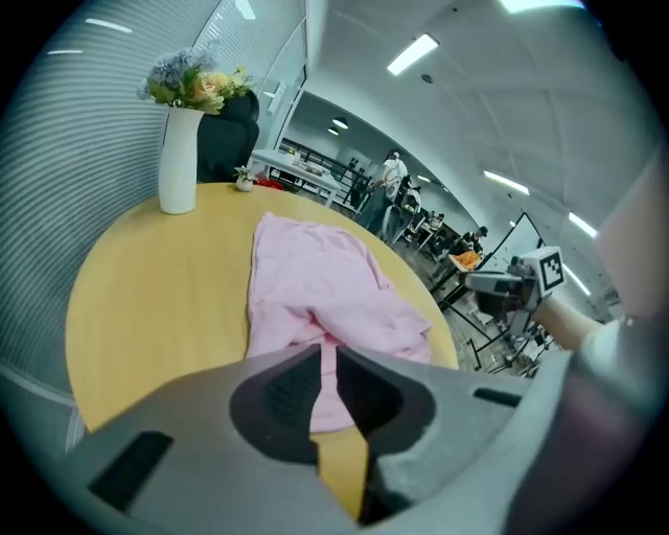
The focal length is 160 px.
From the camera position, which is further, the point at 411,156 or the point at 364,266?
the point at 411,156

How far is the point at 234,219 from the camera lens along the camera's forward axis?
0.36 m

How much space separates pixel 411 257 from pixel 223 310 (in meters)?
4.08

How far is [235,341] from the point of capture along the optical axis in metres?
0.17

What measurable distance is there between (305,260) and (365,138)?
4.72 meters

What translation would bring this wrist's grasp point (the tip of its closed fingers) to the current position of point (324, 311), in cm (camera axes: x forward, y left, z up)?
(16.0, 2.0, -2.5)

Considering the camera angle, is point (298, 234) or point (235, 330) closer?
point (235, 330)

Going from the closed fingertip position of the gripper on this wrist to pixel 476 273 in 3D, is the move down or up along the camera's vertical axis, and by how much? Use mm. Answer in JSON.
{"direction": "up", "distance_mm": 43}

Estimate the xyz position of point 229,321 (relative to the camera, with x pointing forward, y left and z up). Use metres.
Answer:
(0.188, 0.140, -0.074)

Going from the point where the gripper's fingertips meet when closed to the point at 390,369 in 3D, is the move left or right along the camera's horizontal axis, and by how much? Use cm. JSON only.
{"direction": "right", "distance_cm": 2.2}

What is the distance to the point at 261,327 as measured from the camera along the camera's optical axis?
19.1 centimetres

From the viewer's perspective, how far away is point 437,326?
0.42 meters

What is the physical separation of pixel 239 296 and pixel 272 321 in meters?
0.07

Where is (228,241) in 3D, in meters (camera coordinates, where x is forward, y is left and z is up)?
(0.297, 0.218, 0.054)

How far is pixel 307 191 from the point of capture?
11.646ft

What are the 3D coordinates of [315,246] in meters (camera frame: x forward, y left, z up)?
(0.422, 0.044, 0.058)

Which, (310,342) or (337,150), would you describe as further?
(337,150)

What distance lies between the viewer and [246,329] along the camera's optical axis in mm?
192

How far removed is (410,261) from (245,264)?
3.65 metres

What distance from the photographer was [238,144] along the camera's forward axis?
1.745 ft

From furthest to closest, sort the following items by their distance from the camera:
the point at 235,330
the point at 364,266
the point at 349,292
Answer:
the point at 364,266 > the point at 349,292 > the point at 235,330

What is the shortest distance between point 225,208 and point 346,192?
419.9cm

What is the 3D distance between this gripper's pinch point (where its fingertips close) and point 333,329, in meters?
0.15

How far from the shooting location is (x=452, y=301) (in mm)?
2130

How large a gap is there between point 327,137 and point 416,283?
176.14 inches

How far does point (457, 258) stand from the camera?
225.2cm

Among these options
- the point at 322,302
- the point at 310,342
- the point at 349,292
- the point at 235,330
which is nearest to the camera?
the point at 235,330
